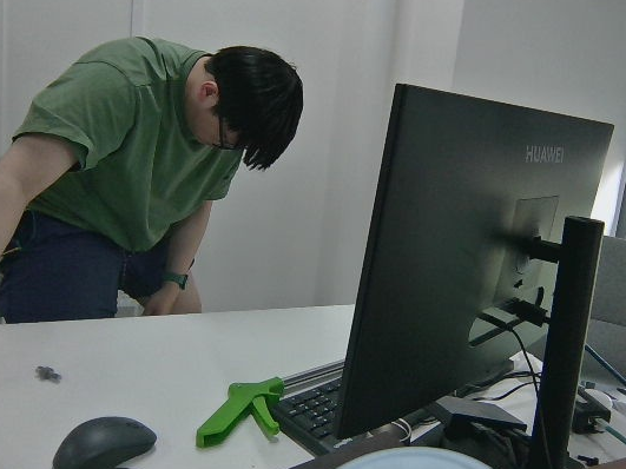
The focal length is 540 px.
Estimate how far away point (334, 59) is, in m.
2.34
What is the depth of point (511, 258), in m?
0.61
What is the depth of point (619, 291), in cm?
157.8
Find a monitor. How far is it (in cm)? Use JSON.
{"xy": [481, 177], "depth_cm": 52.5}
